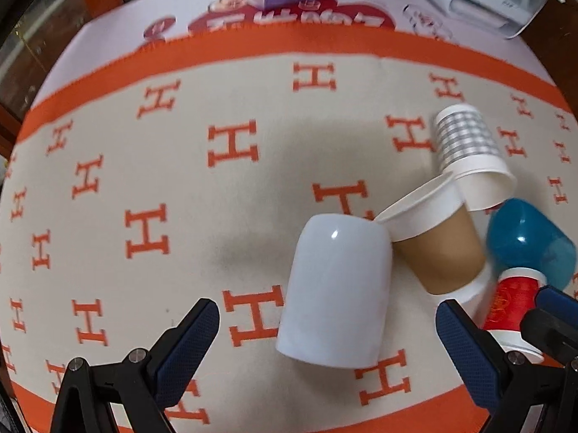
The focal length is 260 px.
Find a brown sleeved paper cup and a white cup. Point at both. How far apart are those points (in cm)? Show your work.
Brown sleeved paper cup: pixel (429, 225), depth: about 15.1 cm
White cup: pixel (336, 304), depth: about 14.2 cm
Difference in the image plane: about 7.4 cm
Depth difference = 15.1 - 14.2 = 0.9 cm
Straight-line distance = sqrt(difference in the image plane^2 + depth difference^2) = sqrt(7.4^2 + 0.9^2) = 7.5 cm
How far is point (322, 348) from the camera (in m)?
0.134
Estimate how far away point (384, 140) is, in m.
0.234
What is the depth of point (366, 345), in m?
0.142
